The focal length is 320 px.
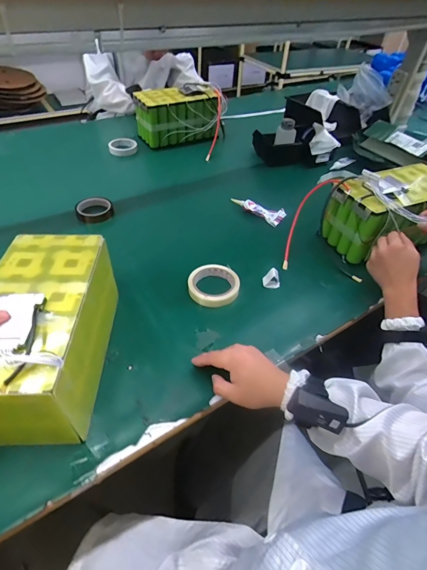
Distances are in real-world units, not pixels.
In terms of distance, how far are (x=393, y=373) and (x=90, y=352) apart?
51.9cm

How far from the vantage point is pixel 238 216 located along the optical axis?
2.697 ft

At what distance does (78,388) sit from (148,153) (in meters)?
0.875

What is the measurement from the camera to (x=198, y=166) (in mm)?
1087

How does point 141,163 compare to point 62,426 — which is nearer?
point 62,426

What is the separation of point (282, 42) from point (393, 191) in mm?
2326

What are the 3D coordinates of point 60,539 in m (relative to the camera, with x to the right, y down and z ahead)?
(-0.256, 0.426, 0.541)

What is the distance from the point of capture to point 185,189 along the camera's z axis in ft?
3.182

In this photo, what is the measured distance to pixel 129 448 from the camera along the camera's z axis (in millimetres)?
442

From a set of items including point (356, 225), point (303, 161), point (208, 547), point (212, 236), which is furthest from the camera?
point (303, 161)

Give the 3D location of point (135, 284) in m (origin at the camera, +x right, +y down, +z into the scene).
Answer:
(-0.162, 0.000, 0.667)

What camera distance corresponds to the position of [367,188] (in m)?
0.672

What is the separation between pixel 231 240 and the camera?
2.452 ft

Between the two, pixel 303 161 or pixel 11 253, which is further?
pixel 303 161

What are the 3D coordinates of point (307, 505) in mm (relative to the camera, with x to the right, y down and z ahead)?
(153, 358, 525)

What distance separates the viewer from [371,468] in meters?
0.420

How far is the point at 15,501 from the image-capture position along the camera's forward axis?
396 millimetres

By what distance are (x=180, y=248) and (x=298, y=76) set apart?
66.46 inches

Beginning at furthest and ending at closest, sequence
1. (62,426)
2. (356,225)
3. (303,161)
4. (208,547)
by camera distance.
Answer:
(303,161)
(356,225)
(208,547)
(62,426)

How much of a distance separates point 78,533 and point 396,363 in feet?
2.084

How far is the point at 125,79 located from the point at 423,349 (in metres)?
1.364

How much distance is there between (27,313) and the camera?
40.0 centimetres

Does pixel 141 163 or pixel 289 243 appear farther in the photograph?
pixel 141 163
